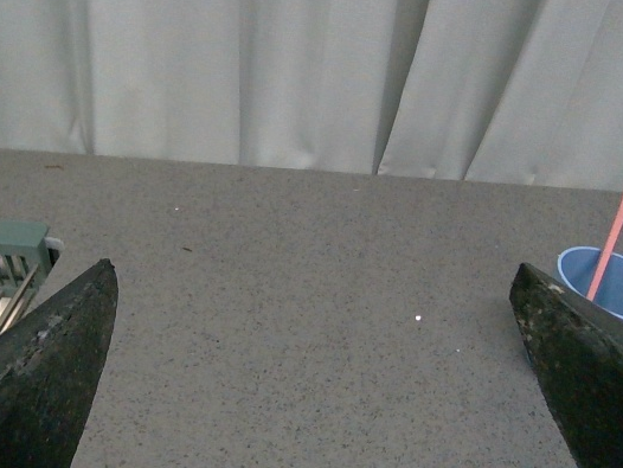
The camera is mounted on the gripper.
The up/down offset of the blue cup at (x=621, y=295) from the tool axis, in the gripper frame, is 21 centimetres down.
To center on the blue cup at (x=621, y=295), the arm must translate right.
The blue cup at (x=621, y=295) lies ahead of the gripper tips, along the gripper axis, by 22 centimetres.
